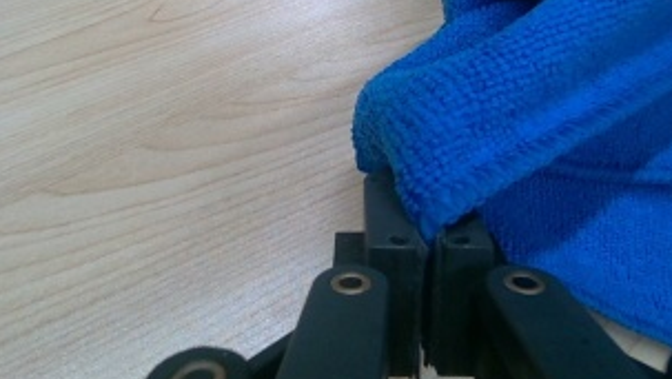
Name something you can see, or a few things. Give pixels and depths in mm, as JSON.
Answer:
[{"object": "blue cloth", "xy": [599, 80], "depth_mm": 90}]

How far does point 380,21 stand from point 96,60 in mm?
104

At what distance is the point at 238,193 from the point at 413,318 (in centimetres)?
8.2

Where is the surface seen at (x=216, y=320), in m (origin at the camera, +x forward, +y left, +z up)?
(0.128, 0.031, -0.034)

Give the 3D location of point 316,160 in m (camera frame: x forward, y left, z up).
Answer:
(0.154, 0.006, 0.009)

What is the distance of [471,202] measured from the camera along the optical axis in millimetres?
86

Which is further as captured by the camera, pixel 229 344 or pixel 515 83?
pixel 229 344

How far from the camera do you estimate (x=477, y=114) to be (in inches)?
3.44

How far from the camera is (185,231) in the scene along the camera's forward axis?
140mm

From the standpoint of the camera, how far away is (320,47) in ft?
0.585

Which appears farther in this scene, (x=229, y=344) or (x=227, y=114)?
(x=227, y=114)

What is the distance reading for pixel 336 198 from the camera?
0.486 ft

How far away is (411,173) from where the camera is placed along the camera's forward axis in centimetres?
8.9

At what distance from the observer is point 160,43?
174 millimetres

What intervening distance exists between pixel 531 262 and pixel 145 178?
0.370 feet

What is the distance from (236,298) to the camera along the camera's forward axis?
0.131m

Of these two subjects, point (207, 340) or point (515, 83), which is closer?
point (515, 83)

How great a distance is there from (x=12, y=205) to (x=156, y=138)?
0.043 meters
